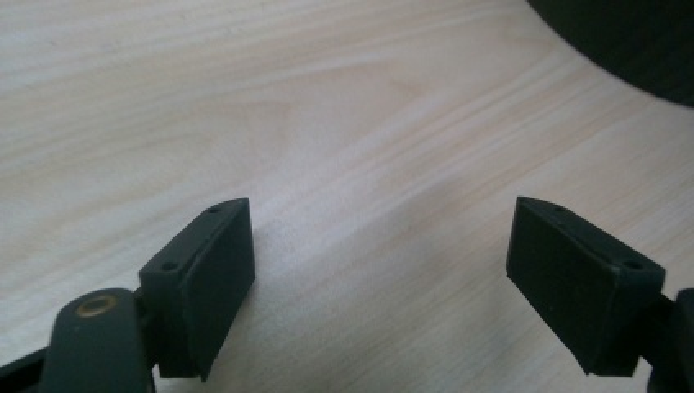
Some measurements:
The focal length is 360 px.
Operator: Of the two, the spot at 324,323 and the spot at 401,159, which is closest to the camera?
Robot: spot at 324,323
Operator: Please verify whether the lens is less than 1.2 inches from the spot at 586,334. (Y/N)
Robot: N.
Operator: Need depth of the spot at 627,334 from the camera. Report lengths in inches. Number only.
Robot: 2.6
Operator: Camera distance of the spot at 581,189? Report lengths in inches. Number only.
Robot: 5.6
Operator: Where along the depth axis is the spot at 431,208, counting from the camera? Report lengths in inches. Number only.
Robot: 5.0
